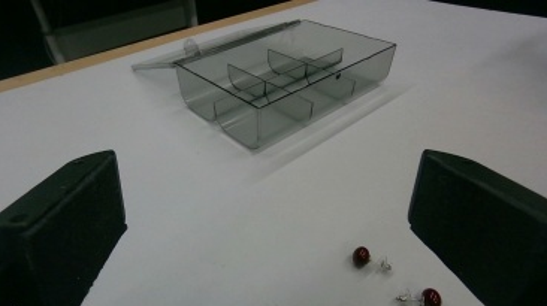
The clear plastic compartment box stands 4.7 centimetres high.
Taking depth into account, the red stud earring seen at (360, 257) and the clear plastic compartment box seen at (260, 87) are 20.1 centimetres apart.
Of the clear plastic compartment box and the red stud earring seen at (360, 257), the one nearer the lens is the red stud earring.
